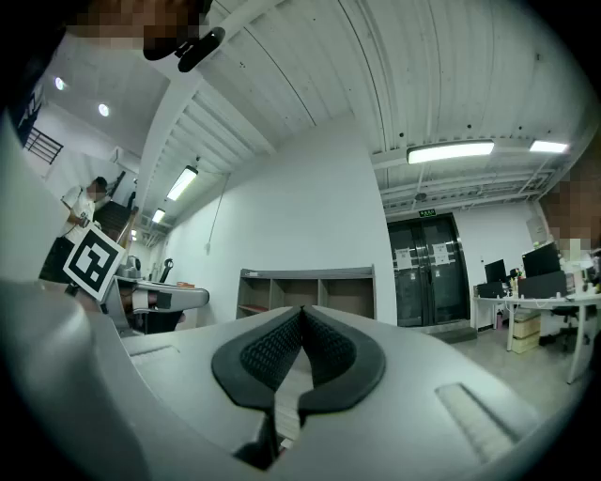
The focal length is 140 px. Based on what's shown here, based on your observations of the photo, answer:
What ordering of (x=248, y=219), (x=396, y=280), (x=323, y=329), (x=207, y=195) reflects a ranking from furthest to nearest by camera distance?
(x=396, y=280) > (x=207, y=195) > (x=248, y=219) > (x=323, y=329)

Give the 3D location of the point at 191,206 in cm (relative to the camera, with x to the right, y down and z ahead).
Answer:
(-271.9, -76.2, 288.7)

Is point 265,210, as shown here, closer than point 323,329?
No

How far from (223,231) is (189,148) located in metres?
1.463

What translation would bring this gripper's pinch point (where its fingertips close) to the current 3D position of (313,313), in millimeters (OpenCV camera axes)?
(14, 2, -11)

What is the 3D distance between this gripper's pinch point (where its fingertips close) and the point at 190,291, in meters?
0.150

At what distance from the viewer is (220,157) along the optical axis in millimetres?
1832

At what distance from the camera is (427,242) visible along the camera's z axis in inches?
101.68

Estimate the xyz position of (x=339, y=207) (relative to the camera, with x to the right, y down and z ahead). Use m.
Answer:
(0.234, -0.197, 0.890)

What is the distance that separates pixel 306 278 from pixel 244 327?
0.654 meters

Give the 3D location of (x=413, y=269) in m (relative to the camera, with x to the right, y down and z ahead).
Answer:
(2.385, 0.683, 2.582)

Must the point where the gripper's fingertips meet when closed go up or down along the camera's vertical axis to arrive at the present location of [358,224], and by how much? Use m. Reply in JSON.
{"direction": "up", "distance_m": 0.132}

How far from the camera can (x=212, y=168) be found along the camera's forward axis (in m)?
2.021

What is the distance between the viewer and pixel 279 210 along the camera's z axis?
1.164 m

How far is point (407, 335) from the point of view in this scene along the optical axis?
5.6 cm

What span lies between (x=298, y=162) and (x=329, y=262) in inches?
39.70

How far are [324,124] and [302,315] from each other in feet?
5.899

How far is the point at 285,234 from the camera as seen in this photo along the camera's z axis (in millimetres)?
1038

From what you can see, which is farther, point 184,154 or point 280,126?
point 184,154

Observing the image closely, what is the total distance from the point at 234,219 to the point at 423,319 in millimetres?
3797

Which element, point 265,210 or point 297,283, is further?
point 265,210

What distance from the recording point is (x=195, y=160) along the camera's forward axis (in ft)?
5.873

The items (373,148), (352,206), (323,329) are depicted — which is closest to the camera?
(323,329)

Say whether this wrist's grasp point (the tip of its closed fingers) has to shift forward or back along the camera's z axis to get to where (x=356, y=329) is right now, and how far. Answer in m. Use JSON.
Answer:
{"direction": "back", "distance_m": 0.035}

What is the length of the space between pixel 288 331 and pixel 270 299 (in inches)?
29.58

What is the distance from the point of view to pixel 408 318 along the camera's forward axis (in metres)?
2.303

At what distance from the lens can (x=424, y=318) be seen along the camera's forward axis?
2133mm
